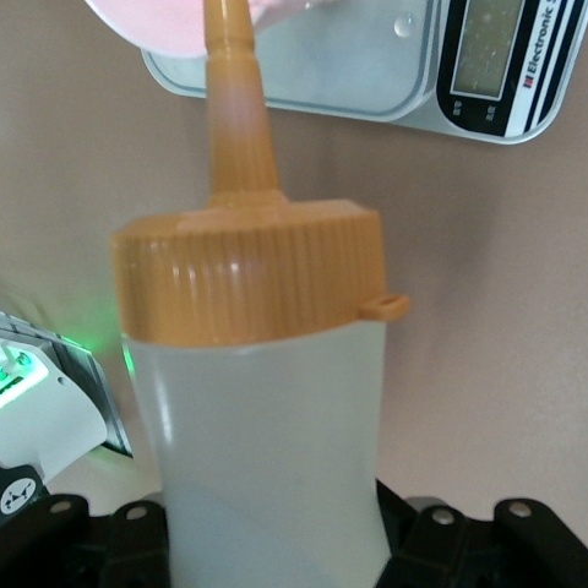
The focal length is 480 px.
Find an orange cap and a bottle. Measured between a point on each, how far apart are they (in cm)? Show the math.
Orange cap: pixel (259, 266), depth ≈ 7.9 cm
Bottle: pixel (255, 303), depth ≈ 8.1 cm
Difference in the image plane ≈ 0.6 cm
Depth difference = 8.1 - 7.9 = 0.2 cm
Distance = √(difference in the image plane² + depth difference²) = √(0.6² + 0.2²) = 0.6 cm
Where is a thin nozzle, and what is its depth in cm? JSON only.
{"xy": [245, 177], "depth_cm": 10.4}
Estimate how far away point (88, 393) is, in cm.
56.6
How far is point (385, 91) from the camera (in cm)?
20.1
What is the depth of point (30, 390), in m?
0.512
